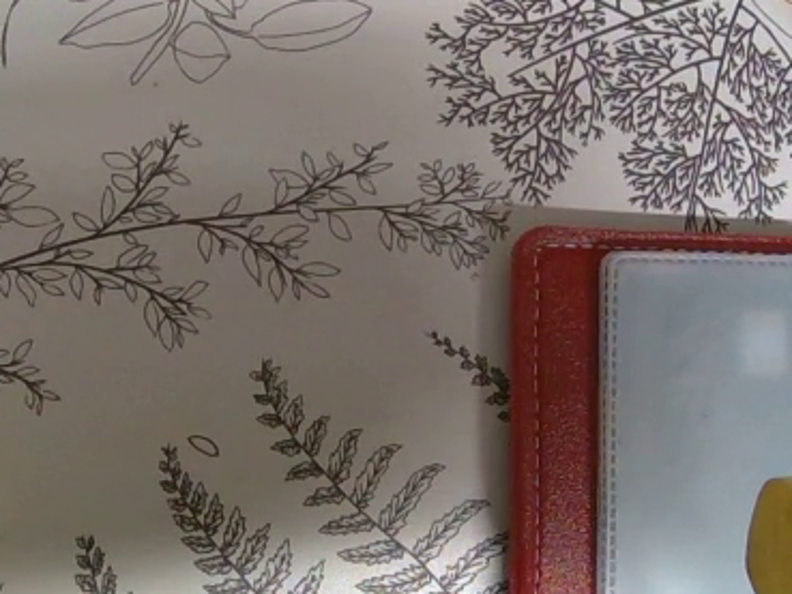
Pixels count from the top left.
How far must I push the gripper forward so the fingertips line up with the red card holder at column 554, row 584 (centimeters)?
2.5 centimeters
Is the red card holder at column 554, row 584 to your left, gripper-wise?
nope
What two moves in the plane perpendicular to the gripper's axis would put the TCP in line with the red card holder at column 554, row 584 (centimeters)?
right 3.5 centimeters / down 4.0 centimeters
